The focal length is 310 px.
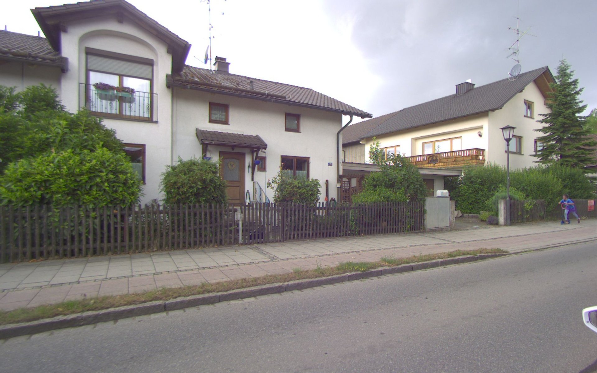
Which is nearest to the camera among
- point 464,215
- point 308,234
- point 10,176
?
point 10,176

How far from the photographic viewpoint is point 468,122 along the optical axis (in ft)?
71.9

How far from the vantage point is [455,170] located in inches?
752

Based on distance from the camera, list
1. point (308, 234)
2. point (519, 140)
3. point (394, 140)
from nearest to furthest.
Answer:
1. point (308, 234)
2. point (519, 140)
3. point (394, 140)

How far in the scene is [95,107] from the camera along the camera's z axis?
10018mm

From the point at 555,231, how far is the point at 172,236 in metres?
13.4

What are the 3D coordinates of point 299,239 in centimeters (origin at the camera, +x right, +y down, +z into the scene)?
(-3, 131, 817)

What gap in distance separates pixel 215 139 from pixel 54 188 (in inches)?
214

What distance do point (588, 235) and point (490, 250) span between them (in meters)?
6.00

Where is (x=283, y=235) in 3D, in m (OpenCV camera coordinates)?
(-0.49, 1.30, 8.86)

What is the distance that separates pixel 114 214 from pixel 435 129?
23536 millimetres

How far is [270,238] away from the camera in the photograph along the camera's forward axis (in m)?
8.56

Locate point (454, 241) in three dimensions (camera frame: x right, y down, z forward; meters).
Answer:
(4.46, 1.45, 8.86)

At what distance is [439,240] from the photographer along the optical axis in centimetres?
877

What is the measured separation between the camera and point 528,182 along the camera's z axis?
1601 cm

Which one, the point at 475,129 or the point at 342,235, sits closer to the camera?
the point at 342,235

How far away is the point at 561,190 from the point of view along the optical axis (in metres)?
15.5

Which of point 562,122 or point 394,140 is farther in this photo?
point 394,140

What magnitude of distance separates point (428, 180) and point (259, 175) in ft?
40.6

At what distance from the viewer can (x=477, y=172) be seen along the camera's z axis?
712 inches

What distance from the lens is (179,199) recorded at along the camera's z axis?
23.7 ft

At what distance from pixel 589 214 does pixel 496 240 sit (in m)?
14.4

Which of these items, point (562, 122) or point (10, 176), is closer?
point (10, 176)
